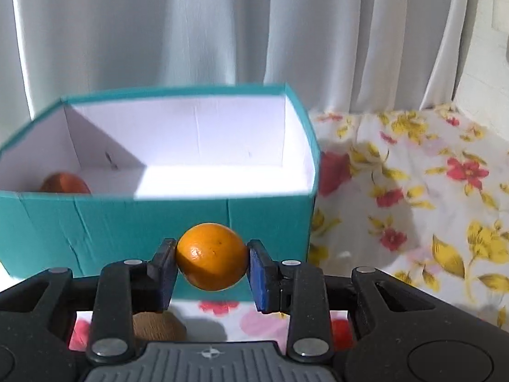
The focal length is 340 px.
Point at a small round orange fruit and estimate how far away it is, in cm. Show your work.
Location: (211, 256)
Edge pixels: (191, 228), (233, 284)
Apparent span = √((233 − 191)² + (284 − 228)²) = 70 px
Real span ≈ 2.7 cm
Depth = focal length × real span ÷ apparent span = 340 × 2.7 ÷ 70 = 13.1 cm
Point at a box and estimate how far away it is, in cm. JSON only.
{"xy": [166, 161], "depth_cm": 44.1}
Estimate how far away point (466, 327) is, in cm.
5.1
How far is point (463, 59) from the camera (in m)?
0.481
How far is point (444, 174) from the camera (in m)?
0.373
